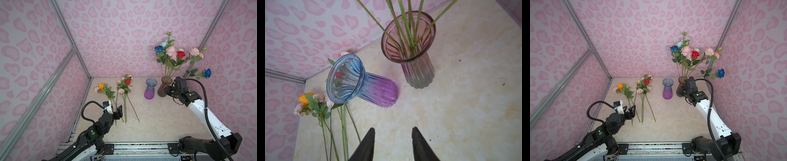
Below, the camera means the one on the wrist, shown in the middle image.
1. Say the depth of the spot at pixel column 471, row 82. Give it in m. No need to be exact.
0.28
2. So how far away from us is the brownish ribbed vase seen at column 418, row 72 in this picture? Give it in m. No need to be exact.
0.23
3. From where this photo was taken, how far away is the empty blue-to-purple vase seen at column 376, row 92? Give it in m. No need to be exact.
0.24
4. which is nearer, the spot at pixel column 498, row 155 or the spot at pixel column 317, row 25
spot at pixel column 498, row 155
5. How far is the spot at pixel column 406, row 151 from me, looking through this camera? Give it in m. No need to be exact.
0.30
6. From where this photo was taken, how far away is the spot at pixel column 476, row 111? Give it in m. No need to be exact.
0.26
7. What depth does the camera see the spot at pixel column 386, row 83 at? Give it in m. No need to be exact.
0.28
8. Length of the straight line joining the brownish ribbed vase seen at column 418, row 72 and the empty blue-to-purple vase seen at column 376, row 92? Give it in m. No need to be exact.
0.12
